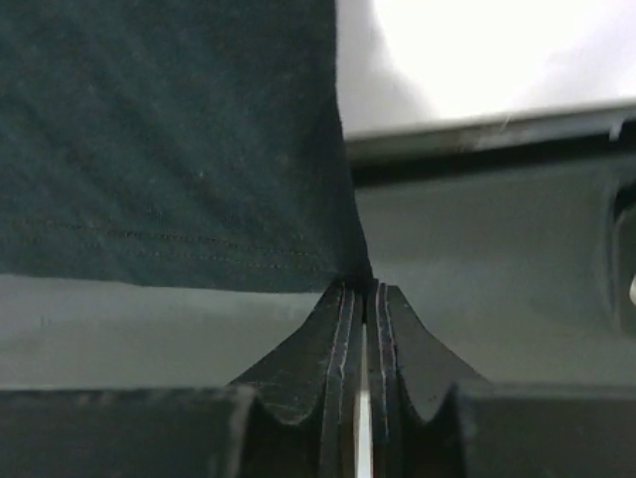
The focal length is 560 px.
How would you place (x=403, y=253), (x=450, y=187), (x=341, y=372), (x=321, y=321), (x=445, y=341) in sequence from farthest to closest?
(x=445, y=341) → (x=403, y=253) → (x=450, y=187) → (x=321, y=321) → (x=341, y=372)

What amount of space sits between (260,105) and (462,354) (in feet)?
0.45

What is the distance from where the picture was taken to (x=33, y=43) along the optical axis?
15.7 centimetres

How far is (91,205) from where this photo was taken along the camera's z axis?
19.9 cm

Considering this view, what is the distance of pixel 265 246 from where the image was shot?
0.19 m

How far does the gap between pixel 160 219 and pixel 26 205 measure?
0.06 meters

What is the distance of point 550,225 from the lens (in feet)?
0.54

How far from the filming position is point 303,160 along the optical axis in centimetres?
15.8

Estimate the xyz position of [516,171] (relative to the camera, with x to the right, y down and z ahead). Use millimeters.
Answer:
(56, -19, 153)

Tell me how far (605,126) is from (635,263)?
4.4 centimetres

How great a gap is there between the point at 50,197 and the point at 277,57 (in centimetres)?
10.8

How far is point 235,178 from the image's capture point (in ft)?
0.56

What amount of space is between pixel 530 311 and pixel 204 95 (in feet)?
0.44

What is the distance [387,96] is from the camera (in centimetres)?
14.5

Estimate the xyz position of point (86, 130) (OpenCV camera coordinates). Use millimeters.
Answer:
(-71, -33, 176)

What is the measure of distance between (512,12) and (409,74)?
29mm

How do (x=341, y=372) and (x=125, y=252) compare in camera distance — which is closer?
(x=341, y=372)

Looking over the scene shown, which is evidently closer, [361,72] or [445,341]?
[361,72]

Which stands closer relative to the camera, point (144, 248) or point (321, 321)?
point (321, 321)

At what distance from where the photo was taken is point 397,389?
3.05 inches

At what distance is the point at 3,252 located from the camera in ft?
0.77

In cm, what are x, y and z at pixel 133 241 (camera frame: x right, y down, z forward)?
(-6.5, 0.1, 20.5)

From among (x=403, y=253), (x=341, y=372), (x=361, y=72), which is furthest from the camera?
(x=403, y=253)
